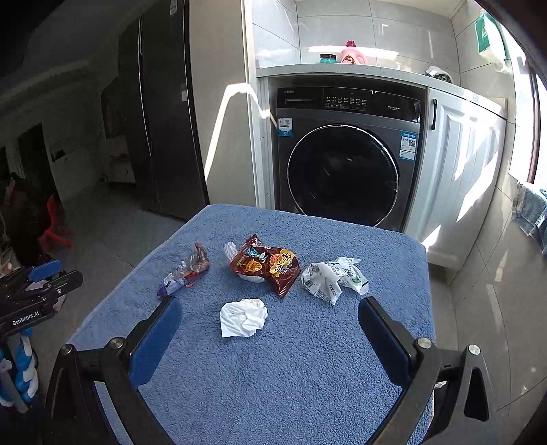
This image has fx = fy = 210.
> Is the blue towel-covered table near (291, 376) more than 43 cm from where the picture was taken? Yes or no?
No
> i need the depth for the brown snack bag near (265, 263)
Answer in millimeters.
350 mm
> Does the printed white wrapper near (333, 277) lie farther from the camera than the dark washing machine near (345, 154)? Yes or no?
No
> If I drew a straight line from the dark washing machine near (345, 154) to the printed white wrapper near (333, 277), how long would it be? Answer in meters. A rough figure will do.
0.62 m
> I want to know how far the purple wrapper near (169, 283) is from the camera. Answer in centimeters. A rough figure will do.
33 cm
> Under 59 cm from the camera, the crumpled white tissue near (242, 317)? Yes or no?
Yes
